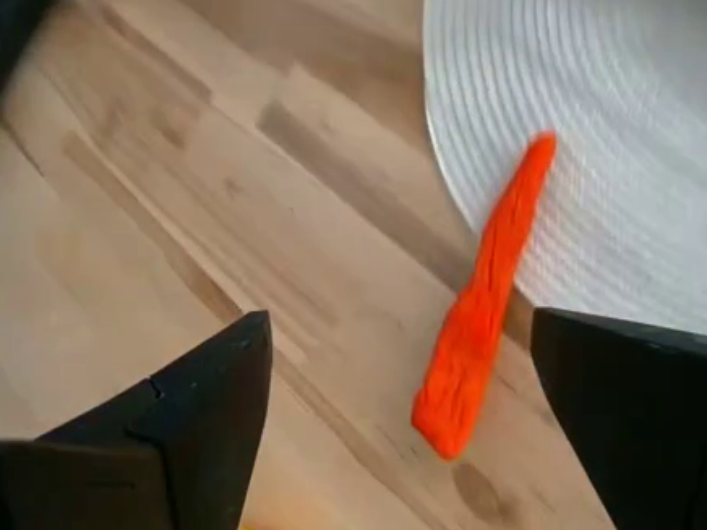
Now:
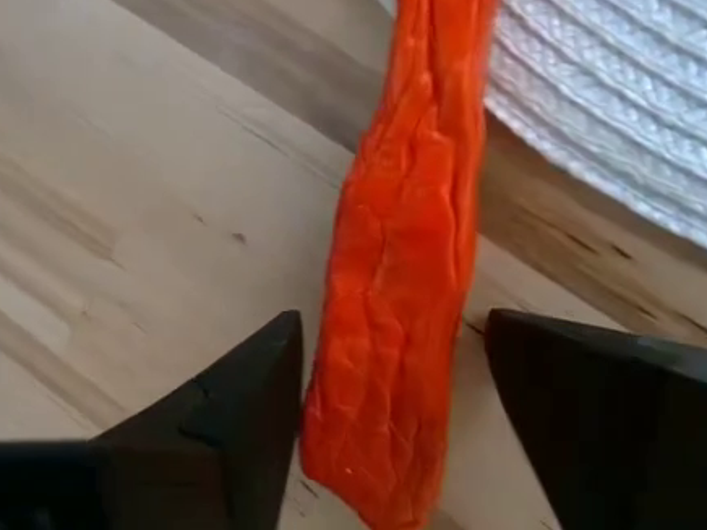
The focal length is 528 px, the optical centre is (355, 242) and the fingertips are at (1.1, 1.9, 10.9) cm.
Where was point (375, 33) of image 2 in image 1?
[466, 240]
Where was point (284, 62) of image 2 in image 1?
[424, 245]
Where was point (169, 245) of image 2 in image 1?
[365, 324]
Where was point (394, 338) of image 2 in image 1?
[459, 374]
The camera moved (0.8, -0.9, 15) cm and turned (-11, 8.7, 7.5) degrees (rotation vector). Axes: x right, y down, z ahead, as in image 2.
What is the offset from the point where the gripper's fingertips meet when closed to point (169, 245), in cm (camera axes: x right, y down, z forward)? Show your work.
Same point in image 1: (365, 324)
Lens distortion: small
With the camera's turn undone = (365, 324) rotated by (11, -8.7, -7.5) degrees = (289, 226)
Shift in x = 289 - 169 = 120 px
Pixels from centre = 289 - 355 = -66 px
Depth = (focal length * move right - pixels from centre * move ahead) / shift = (528 * 0.8 - (-66) * 15) / 120 = (422.4 - (-990)) / 120 = 1412.4 / 120 = 11.8 cm
Right of the camera = (x - centre x) * depth / focal length = (169 - 355) * 11.8 / 528 = -4.2 cm
Down from the camera = (y - centre y) * depth / focal length = (245 - 242) * 11.8 / 528 = 0.1 cm
From the fingertips = (right, down, depth) - fingertips = (-4.2, 0.1, 11.8) - (1.1, 1.9, 10.9) = (-5.3, -1.8, 0.9) cm
If I closed now, would that point be between the fingertips? no
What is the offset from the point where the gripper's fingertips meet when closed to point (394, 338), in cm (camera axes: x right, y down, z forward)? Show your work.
Same point in image 1: (459, 374)
Lens distortion: small
With the camera's turn undone = (459, 374) rotated by (11, -8.7, -7.5) degrees = (385, 260)
Shift in y = 260 - 338 = -78 px
Pixels from centre = 260 - 242 = 18 px
Depth = (focal length * move down - pixels from centre * move ahead) / shift = (528 * (-0.9) - 18 * 15) / (-78) = (-475.2 - 270) / (-78) = -745.2 / (-78) = 9.6 cm
Right of the camera = (x - centre x) * depth / focal length = (394 - 355) * 9.6 / 528 = 0.7 cm
Down from the camera = (y - centre y) * depth / focal length = (338 - 242) * 9.6 / 528 = 1.7 cm
From the fingertips = (right, down, depth) - fingertips = (0.7, 1.7, 9.6) - (1.1, 1.9, 10.9) = (-0.4, -0.2, -1.3) cm
If I closed now, would that point be between the fingertips? yes
